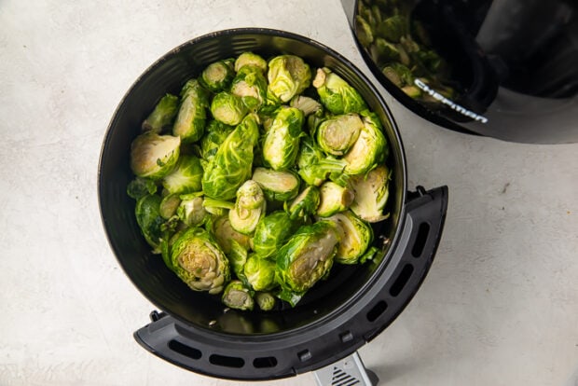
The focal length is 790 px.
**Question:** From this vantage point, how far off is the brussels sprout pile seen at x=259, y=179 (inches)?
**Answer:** ~21.8 in

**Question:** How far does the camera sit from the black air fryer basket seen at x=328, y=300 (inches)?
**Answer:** ~21.7 in

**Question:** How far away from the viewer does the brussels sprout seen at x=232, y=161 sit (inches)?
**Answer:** ~21.2 in

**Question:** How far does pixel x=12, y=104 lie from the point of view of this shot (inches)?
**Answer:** ~24.6 in

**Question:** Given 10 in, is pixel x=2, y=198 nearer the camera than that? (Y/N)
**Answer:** N

